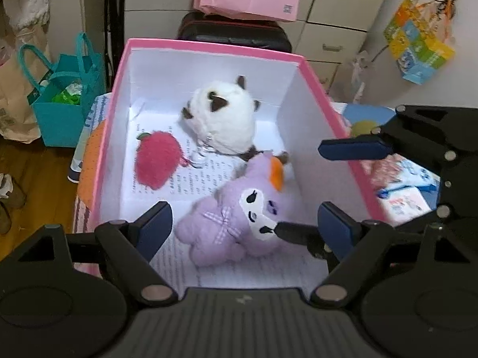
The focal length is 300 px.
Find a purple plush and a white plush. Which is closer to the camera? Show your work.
Purple plush: at (230, 225), depth ≈ 24.5 cm
White plush: at (228, 126), depth ≈ 31.4 cm
Comparison: 24.5 < 31.4
Closer: purple plush
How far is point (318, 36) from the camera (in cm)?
117.8
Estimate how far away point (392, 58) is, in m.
1.102
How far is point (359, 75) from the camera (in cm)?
124.1
